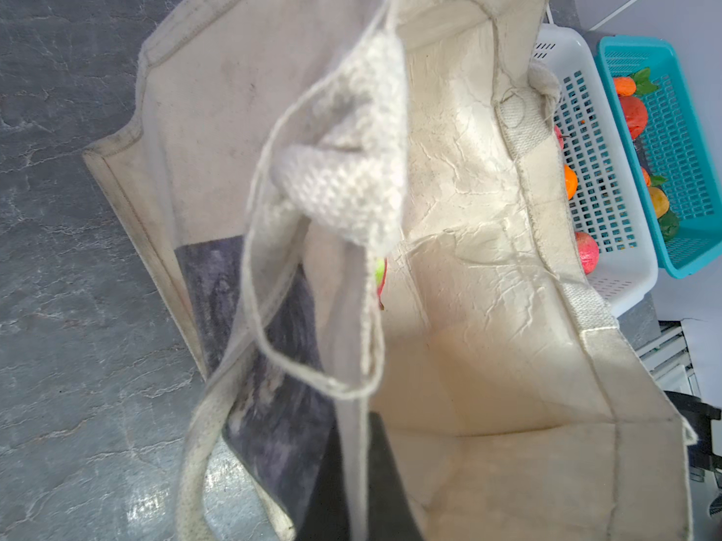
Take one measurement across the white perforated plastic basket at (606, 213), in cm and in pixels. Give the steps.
Physical size ≈ 35.7 cm
Edge pixels: (554, 26), (632, 305)
Size in pixels = √((632 − 554)² + (305 − 26)²) = 290 px
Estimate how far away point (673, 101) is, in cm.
59.0
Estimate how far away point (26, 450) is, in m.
0.25
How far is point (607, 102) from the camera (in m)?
0.46
